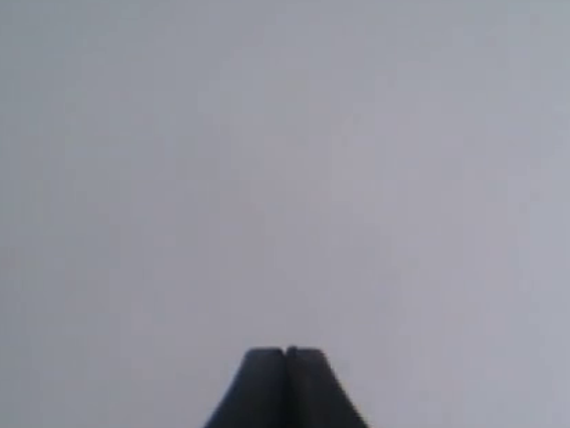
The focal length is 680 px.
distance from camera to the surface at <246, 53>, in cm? 37.4
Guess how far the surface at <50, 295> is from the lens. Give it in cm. 37.1
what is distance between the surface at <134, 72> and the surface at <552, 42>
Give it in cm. 22.7
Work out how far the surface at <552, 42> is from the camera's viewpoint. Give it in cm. 36.7
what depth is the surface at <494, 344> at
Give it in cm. 35.5
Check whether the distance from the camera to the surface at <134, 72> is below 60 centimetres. yes
